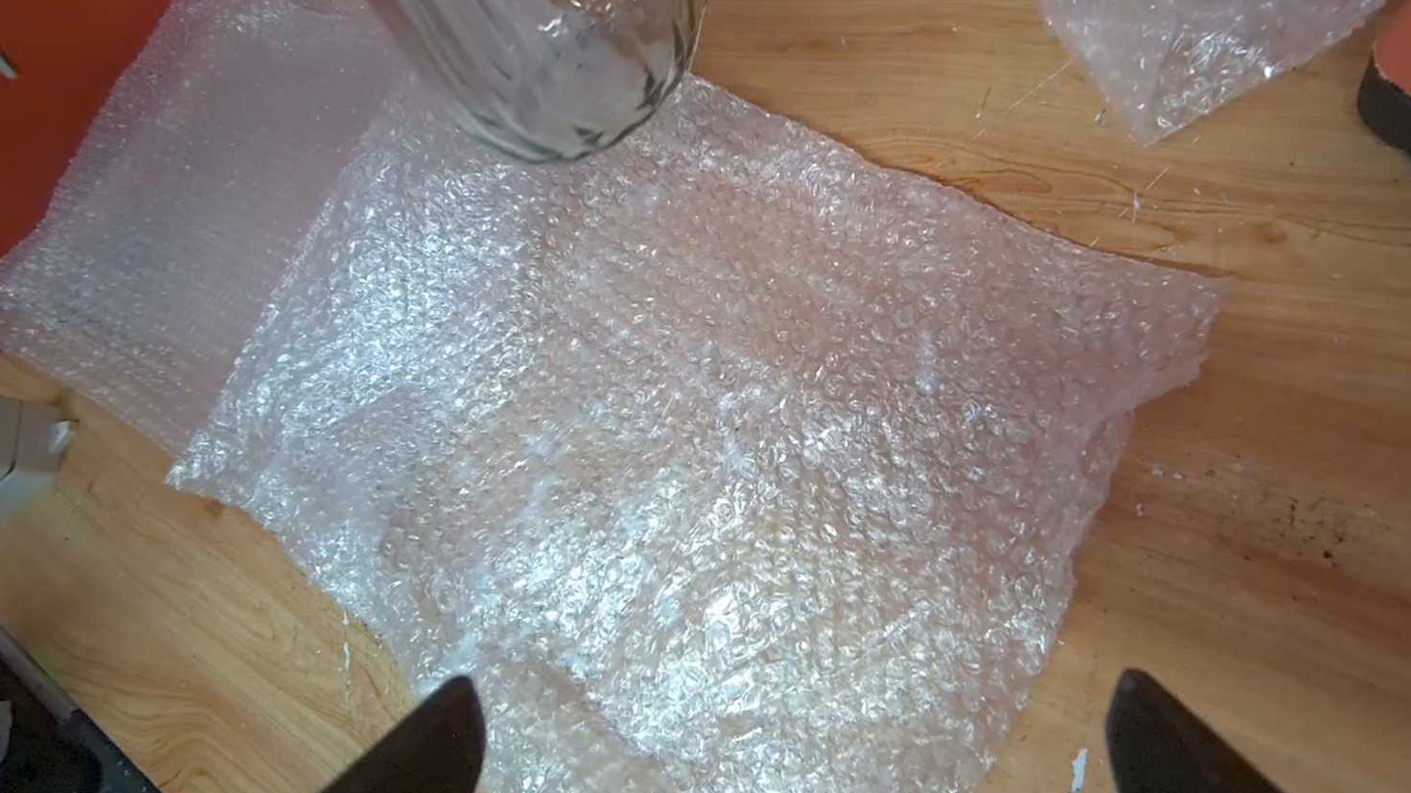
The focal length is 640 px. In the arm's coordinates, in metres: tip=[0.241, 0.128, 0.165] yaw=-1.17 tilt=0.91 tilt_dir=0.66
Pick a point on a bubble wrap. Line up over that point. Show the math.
Bubble wrap: at (694, 398)
Where the gripper would land: (937, 671)
Gap right in the picture ≈ -0.102 m
Gap up in the picture ≈ 0.104 m
Picture right, in the arm's axes = (cos(yaw), sin(yaw)) = (cos(-1.17), sin(-1.17)) = (0.390, -0.921)
Picture up, in the arm's axes = (-sin(yaw), cos(yaw)) = (0.921, 0.390)
Move = gap right × picture right + gap up × picture up = -0.102 × (0.390, -0.921) + 0.104 × (0.921, 0.390) = (0.056, 0.135) m
Goal = tip + move = (0.241, 0.128) + (0.056, 0.135) = (0.297, 0.263) m
Distance to move = √(0.056² + 0.135²) = 0.146 m
Lined up to begin with (within 0.02 m)? 0.146 ≥ 0.02, so no
